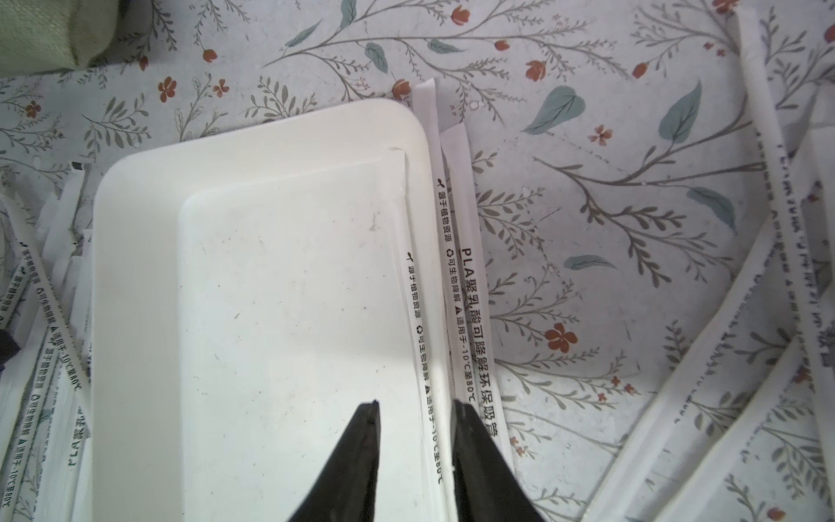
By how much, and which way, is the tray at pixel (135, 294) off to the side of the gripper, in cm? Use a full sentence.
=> To line the gripper up with the tray at pixel (135, 294), it needs to move 17.0 cm left.
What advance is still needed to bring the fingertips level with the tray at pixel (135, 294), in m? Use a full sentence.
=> The axial distance from the jaws to the tray at pixel (135, 294) is 0.085 m.
